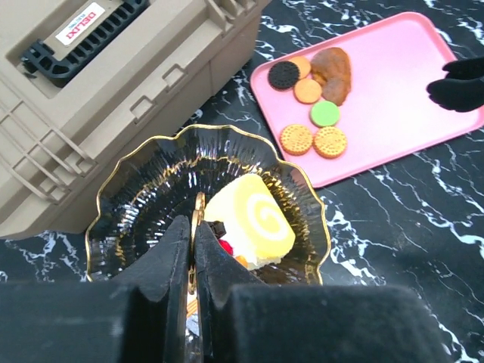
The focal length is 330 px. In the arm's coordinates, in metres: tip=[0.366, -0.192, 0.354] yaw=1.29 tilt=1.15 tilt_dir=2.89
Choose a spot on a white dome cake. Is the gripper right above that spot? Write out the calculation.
White dome cake: at (243, 207)
Spot straight below the gripper: (214, 260)
Offset right in the image ≈ 0.027 m
Offset up in the image ≈ 0.018 m
Image right, in the arm's axes = (cos(yaw), sin(yaw)) = (cos(1.29), sin(1.29)) = (0.277, 0.961)
Image up, in the arm's axes = (-sin(yaw), cos(yaw)) = (-0.961, 0.277)
Move = offset right × image right + offset up × image up = 0.027 × (0.277, 0.961) + 0.018 × (-0.961, 0.277) = (-0.010, 0.031) m
Target = tip + move = (0.366, -0.192) + (-0.010, 0.031) = (0.356, -0.161) m
Distance to move = √((-0.010)² + 0.031²) = 0.033 m
Lined up (within 0.02 m)? 0.033 ≥ 0.02, so no
